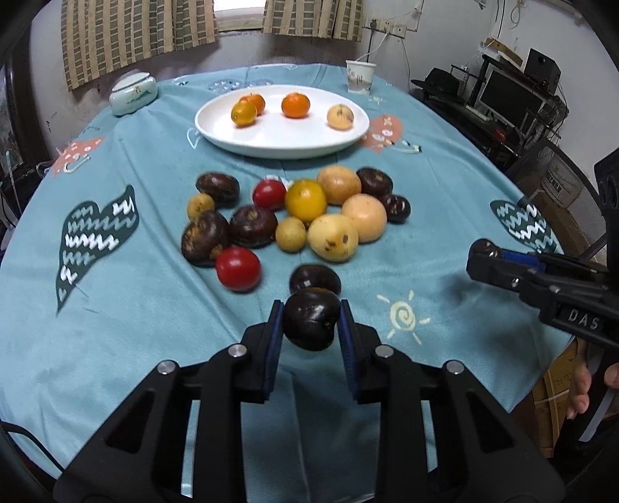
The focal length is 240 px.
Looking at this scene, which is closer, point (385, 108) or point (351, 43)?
point (385, 108)

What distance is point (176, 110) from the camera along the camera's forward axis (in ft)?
1.209

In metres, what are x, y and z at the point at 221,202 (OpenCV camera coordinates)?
(-0.087, -0.042, 0.223)

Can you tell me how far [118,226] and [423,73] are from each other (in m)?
1.615

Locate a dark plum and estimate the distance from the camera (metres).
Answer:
(310, 324), 0.108 metres

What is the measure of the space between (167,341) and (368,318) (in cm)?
14.9

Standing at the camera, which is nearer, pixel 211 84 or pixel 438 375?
pixel 438 375

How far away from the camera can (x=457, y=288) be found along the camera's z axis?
185 millimetres

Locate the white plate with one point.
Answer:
[282,142]

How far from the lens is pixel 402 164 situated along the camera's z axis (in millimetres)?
288

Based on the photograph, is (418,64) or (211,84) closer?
(211,84)

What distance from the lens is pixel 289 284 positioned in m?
0.161

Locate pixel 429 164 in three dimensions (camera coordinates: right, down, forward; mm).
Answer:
(175, -117, 300)

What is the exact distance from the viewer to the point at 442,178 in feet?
0.939

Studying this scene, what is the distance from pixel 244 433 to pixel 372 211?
19.4 centimetres

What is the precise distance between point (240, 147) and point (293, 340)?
8.17 inches

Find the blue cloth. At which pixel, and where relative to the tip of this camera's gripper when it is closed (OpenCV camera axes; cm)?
(135,329), offset (-13.4, 3.0, 0.9)

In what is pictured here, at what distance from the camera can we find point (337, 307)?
0.115 meters

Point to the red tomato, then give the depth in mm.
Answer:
(237, 268), 158 mm

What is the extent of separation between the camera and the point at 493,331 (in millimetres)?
156

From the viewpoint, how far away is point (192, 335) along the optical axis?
14.5 cm
